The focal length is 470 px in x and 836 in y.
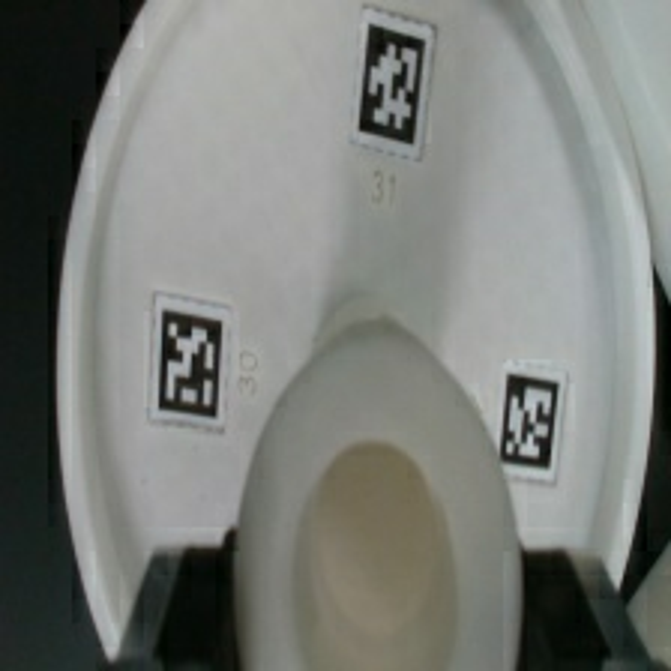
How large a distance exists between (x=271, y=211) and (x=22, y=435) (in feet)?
0.326

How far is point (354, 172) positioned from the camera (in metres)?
0.167

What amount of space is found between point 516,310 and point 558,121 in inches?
1.59

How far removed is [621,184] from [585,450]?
0.059 m

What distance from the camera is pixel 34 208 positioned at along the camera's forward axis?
16.1 centimetres

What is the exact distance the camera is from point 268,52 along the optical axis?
0.525ft

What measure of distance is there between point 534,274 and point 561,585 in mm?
109

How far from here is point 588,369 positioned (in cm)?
18.2

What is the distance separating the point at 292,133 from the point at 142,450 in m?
0.083

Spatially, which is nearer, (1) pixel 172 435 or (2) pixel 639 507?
(1) pixel 172 435

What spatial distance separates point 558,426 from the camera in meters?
0.184

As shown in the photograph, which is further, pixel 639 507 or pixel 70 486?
pixel 639 507

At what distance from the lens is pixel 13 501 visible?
17.0cm

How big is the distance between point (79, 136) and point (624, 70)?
7.08 inches

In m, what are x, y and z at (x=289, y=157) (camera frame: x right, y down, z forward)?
(-0.018, -0.034, 0.164)

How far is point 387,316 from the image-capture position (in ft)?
0.568

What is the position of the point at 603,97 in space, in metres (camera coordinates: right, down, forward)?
(0.090, -0.045, 0.162)

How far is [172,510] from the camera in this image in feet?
0.567

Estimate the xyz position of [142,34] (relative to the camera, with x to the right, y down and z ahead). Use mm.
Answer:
(-61, -51, 146)

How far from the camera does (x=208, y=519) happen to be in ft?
0.572
